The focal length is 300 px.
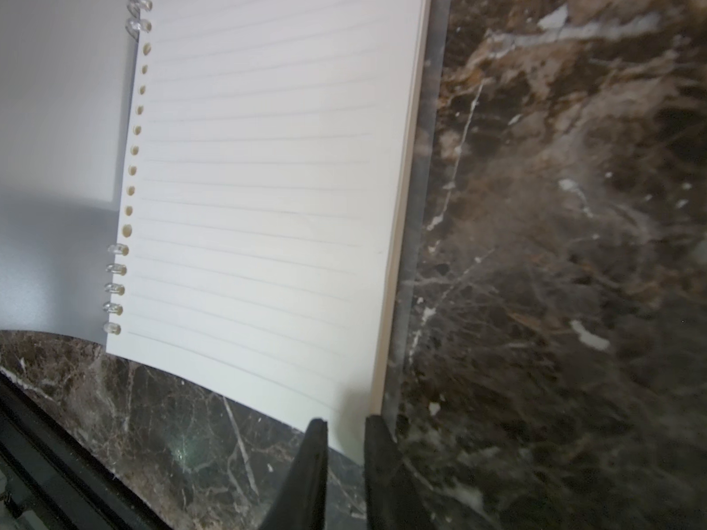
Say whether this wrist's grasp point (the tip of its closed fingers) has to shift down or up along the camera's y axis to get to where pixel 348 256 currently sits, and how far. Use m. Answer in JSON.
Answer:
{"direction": "up", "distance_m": 0.053}

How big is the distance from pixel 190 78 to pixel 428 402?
0.550 feet

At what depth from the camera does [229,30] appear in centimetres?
13.0

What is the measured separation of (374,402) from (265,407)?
50 mm

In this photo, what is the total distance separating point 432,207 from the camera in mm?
101

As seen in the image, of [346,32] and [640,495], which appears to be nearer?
[640,495]

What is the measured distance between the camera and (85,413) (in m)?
0.180

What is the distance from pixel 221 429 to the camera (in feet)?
0.447

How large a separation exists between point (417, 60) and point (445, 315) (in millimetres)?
80

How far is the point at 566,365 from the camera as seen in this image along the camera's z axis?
8.7 centimetres

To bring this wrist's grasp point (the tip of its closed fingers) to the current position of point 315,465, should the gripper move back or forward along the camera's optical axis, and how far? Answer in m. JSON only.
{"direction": "back", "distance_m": 0.023}

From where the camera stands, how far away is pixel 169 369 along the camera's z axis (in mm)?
148

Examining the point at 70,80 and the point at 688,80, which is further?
the point at 70,80

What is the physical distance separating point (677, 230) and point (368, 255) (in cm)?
8.3

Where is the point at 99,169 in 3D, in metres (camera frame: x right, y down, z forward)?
(-0.145, -0.051, 0.165)

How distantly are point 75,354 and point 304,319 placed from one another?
17.6cm

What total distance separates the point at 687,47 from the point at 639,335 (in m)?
0.070

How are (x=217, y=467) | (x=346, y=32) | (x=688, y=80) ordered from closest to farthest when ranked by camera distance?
(x=688, y=80) → (x=346, y=32) → (x=217, y=467)

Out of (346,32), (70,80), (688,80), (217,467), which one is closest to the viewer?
(688,80)

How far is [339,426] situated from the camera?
11.1cm

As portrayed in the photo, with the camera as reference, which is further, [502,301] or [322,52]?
[322,52]

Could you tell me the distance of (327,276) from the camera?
11.2cm

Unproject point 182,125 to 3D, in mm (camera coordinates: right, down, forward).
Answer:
(-83, -63, 142)

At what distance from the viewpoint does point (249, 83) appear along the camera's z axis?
0.413 feet

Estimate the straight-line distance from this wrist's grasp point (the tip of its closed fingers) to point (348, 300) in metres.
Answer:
0.041

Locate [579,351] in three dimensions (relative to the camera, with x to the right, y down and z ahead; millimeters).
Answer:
(64, 23, 86)

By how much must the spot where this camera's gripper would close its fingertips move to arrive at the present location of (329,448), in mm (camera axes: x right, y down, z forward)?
(-7, 16, 20)
